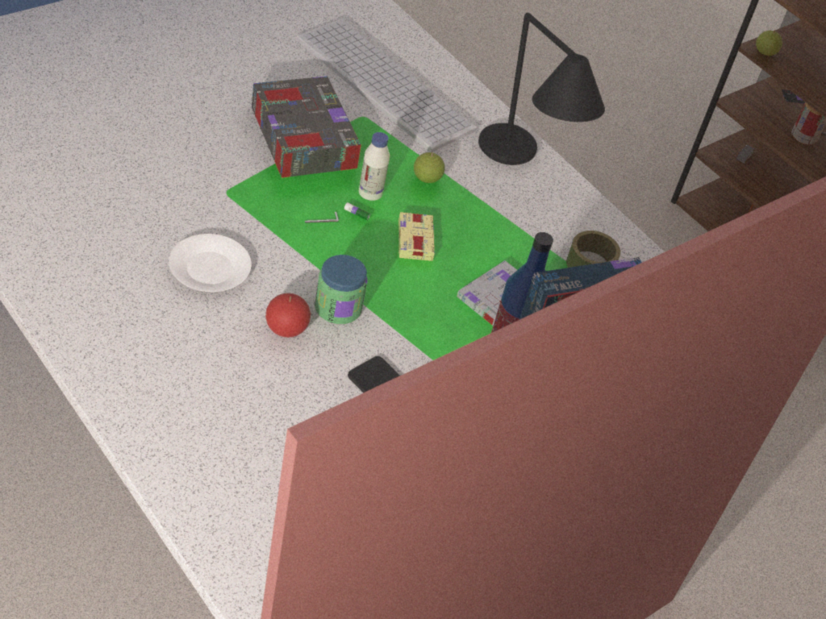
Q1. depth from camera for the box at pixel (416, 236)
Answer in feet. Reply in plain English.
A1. Looks like 8.0 feet.

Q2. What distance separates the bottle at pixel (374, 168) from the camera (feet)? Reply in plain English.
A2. Roughly 8.1 feet from the viewpoint.

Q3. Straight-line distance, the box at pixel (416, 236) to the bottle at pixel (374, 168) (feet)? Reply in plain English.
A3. I'd say 0.5 feet.

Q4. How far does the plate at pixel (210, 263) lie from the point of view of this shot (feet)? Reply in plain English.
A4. Around 7.7 feet.

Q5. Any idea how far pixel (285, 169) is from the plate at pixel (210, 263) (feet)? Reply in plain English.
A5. approx 0.9 feet

